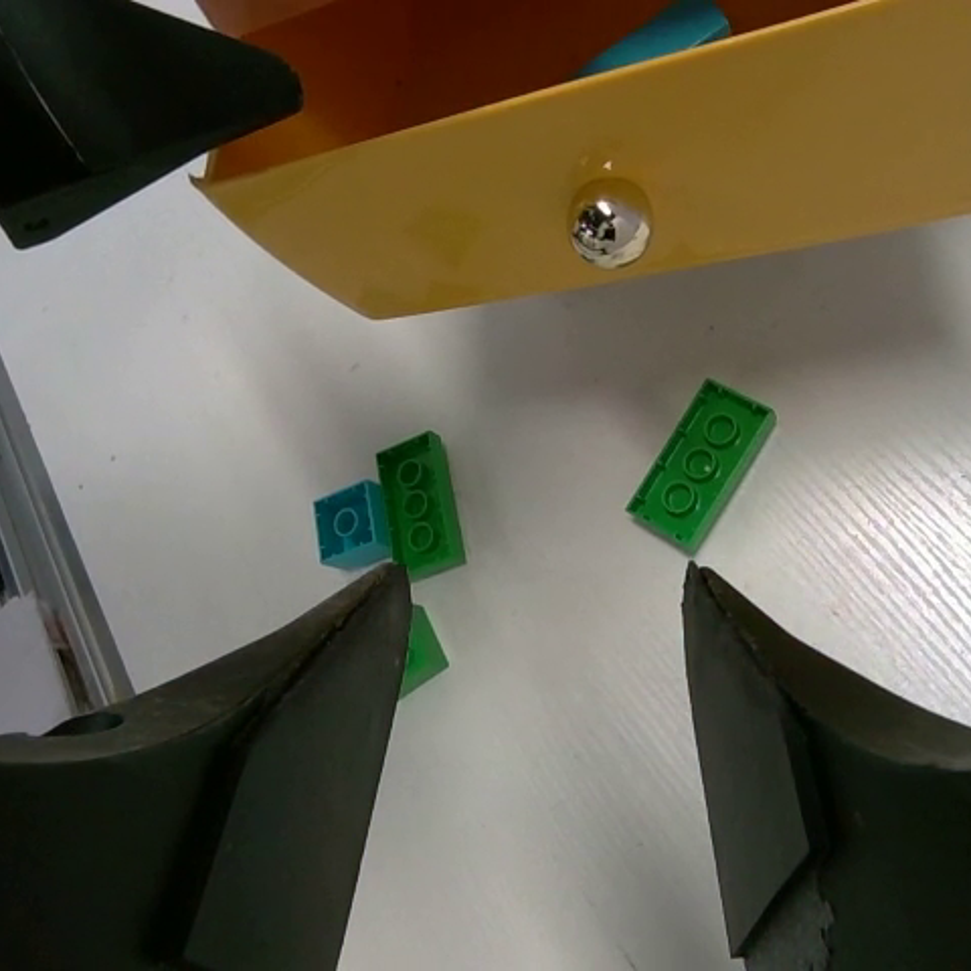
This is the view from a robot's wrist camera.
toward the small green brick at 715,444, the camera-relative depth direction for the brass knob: farther
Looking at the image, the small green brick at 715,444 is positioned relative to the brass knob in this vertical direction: down.
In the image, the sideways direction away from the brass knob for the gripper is left.
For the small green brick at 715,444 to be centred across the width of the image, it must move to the left.
